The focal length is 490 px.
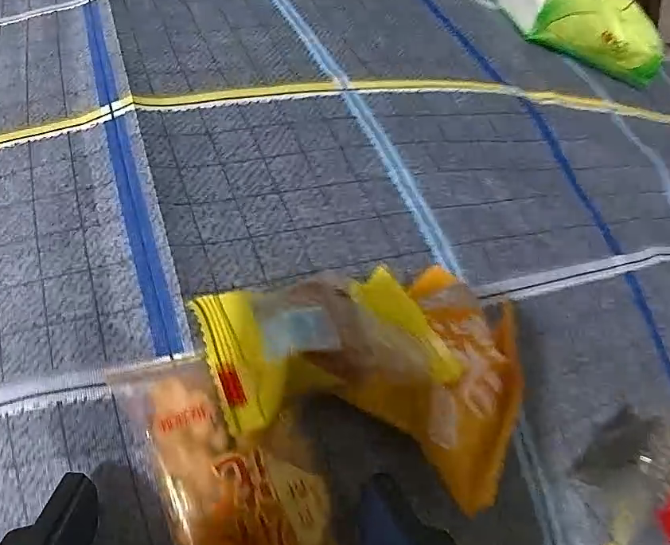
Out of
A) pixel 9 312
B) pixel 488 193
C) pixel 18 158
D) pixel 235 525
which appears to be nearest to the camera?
pixel 235 525

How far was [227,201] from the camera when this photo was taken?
16.8cm

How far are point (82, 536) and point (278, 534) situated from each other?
0.150 ft

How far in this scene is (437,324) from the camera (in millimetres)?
133

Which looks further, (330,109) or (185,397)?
(330,109)

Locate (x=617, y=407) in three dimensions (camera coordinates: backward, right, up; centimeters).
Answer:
(-17.2, 11.9, -4.8)

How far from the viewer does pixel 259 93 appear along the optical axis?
0.201 m

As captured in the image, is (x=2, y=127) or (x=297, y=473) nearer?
(x=297, y=473)

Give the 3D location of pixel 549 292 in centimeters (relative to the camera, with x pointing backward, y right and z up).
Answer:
(-18.8, 8.9, -0.5)

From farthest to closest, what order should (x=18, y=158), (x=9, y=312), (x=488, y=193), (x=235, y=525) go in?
(x=488, y=193)
(x=18, y=158)
(x=9, y=312)
(x=235, y=525)

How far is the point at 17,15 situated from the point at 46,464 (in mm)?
243

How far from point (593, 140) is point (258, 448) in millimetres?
265

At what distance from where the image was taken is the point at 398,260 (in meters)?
0.173

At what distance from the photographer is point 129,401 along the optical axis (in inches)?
4.94

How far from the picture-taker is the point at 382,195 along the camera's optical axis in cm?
18.7

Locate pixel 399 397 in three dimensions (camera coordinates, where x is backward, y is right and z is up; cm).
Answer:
(-12.4, 1.8, -3.2)

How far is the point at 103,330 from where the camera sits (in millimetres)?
134

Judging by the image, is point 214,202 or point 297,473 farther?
point 214,202

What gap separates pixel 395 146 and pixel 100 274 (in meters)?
0.129

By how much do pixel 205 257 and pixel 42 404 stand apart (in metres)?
0.069

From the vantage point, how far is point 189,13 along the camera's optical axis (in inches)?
8.88

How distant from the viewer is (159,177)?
0.166 meters

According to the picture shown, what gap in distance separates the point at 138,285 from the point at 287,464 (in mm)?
74
